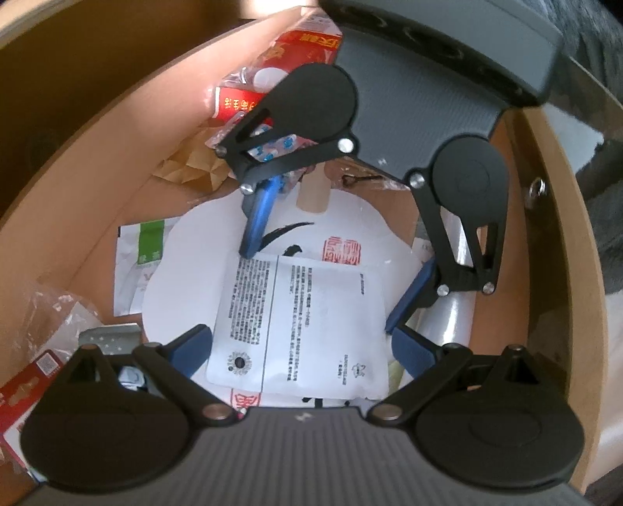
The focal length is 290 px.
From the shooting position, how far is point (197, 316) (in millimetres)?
178

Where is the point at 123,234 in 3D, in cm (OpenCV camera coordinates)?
(-14.6, -1.9, 20.5)

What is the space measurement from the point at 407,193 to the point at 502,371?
19.7 cm

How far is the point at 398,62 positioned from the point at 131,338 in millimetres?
218

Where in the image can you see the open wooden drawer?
(97, 187)

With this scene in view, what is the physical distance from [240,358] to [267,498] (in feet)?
0.46

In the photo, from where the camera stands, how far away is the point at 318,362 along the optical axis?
0.17 meters

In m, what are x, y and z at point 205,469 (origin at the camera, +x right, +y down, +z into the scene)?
(-0.016, 0.036, 0.037)

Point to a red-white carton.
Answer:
[300, 51]

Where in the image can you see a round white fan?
(182, 280)

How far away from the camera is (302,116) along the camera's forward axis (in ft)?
0.42

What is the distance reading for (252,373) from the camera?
163 mm

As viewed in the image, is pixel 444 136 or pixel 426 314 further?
pixel 426 314

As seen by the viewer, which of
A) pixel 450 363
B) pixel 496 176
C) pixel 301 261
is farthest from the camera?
pixel 301 261

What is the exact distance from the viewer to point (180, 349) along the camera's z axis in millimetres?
108

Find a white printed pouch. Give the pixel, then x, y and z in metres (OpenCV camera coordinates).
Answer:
(300,323), at (-0.001, 0.041, 0.179)

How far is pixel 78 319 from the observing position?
0.545 feet

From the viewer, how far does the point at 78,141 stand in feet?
0.48

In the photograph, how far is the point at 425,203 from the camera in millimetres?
128

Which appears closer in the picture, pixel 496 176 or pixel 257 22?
pixel 496 176

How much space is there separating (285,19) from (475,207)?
1.235 feet
